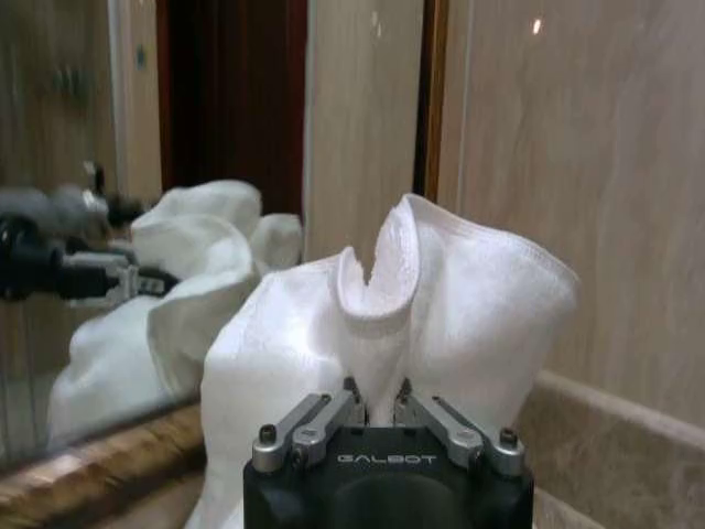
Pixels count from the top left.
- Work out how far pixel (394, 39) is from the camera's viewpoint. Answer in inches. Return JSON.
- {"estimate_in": 22.6}
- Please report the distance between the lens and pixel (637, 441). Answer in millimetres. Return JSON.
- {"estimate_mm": 393}
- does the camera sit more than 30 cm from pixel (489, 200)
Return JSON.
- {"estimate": true}
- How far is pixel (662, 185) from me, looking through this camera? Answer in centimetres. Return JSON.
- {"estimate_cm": 38.3}
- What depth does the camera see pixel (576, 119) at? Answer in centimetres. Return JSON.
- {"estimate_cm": 43.3}
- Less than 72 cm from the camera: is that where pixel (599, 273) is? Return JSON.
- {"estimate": true}
